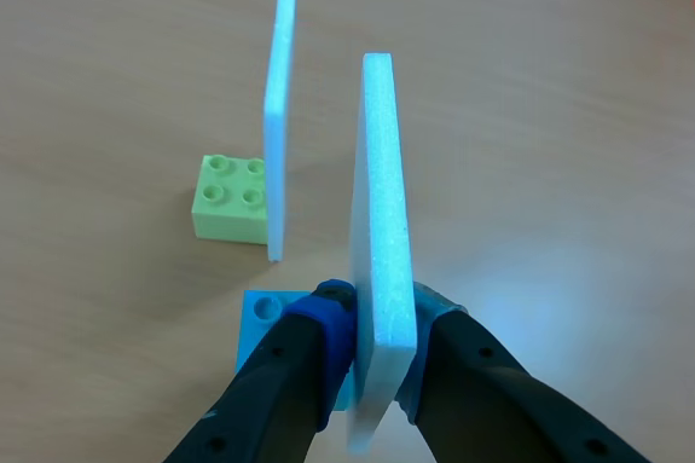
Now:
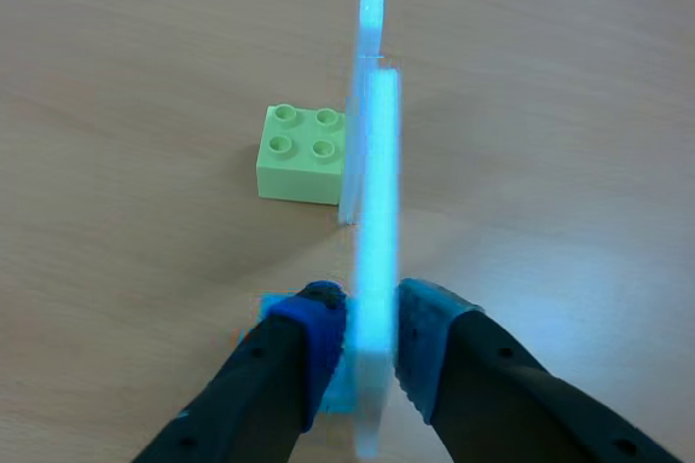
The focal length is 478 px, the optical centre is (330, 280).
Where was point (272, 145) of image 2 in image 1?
[206, 194]
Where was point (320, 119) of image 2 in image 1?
[251, 168]
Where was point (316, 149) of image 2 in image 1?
[245, 196]
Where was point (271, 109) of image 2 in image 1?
[206, 159]
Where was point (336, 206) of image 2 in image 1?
[266, 245]
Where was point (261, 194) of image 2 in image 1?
[198, 234]
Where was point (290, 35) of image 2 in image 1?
[226, 84]
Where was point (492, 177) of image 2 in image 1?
[409, 214]
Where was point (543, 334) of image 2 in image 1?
hidden
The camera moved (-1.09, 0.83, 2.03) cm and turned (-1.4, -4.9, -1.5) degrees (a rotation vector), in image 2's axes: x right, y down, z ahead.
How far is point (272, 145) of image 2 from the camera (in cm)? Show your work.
Match in image 1: (206, 194)
Lens distortion: small
Corrected for the turn = (206, 194) rotated by (1.4, 4.9, 1.5) degrees = (251, 181)
Shift in y = 181 - 145 = 36 px
Pixels from centre = 181 - 280 = -99 px
Depth = (focal length * move down - pixels from centre * move ahead) / shift = (478 * 0.83 - (-99) * 2.03) / 36 = (396.74 - (-200.97)) / 36 = 597.71 / 36 = 16.6 cm
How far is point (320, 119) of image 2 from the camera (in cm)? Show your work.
Match in image 1: (251, 168)
Lens distortion: small
Corrected for the turn = (251, 168) rotated by (1.4, 4.9, 1.5) degrees = (295, 155)
Shift in y = 155 - 119 = 36 px
Pixels from centre = 155 - 280 = -125 px
Depth = (focal length * move down - pixels from centre * move ahead) / shift = (478 * 0.83 - (-125) * 2.03) / 36 = (396.74 - (-253.75)) / 36 = 650.49 / 36 = 18.1 cm
